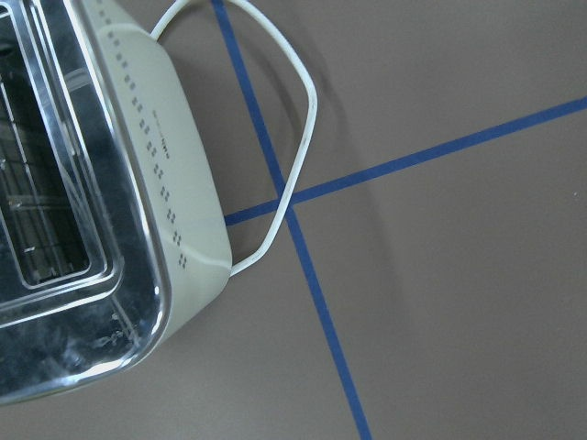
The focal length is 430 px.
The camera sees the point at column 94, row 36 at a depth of 0.214 m.
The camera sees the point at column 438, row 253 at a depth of 0.379 m.
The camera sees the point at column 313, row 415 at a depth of 0.393 m.
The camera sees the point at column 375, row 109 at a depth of 0.379 m.
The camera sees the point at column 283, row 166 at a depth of 0.387 m.
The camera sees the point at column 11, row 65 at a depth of 0.261 m.
